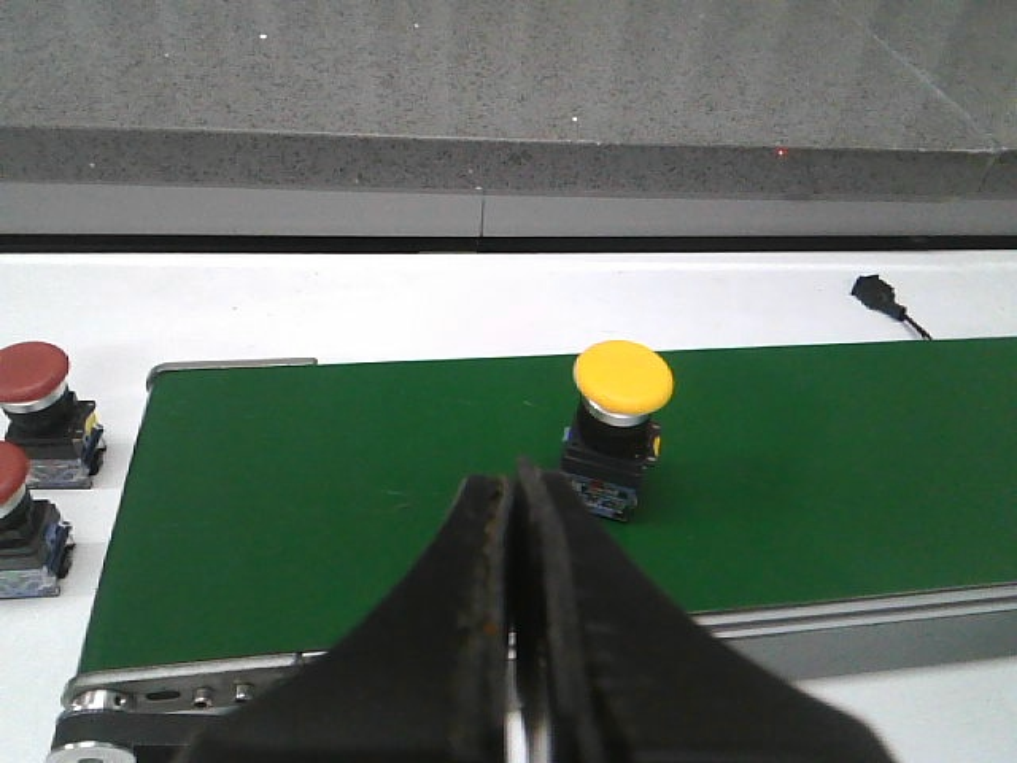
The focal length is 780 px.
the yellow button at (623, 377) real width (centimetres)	3.8
